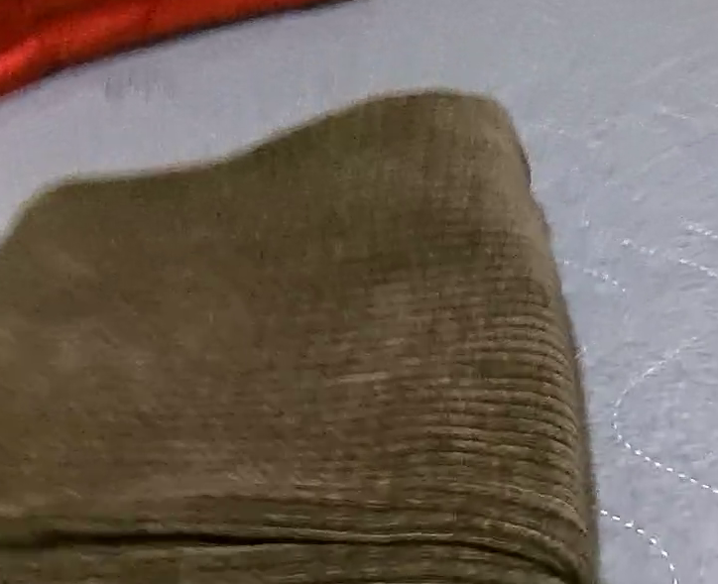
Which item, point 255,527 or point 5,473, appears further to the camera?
point 5,473

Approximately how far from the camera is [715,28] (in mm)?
559

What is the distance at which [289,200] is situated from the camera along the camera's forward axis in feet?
1.14

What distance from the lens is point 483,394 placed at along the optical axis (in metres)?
0.24

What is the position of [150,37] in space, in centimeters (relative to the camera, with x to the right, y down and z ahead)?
(-25.6, -32.4, 85.4)

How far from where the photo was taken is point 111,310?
328mm

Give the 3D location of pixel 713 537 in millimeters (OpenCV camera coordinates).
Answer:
(126, 83, 229)

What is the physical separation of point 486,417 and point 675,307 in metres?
0.14

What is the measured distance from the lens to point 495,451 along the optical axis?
0.22 meters

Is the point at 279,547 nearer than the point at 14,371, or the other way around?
the point at 279,547

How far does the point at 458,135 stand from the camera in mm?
331

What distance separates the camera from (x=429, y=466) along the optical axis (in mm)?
222

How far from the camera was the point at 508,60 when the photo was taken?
56.6cm

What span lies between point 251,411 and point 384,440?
5.7 cm

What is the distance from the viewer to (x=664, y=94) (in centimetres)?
47.8

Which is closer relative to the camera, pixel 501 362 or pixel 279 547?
pixel 279 547

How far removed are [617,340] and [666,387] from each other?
3.5 cm

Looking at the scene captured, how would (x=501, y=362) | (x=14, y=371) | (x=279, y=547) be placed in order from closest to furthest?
1. (x=279, y=547)
2. (x=501, y=362)
3. (x=14, y=371)

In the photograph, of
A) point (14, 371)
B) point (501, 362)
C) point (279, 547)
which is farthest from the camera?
point (14, 371)

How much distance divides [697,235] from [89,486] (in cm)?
31.0

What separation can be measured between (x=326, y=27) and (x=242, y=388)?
540mm

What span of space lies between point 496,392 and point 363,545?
7.1 centimetres

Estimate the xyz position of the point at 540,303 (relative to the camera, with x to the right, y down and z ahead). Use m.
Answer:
(0.067, 0.003, 0.269)
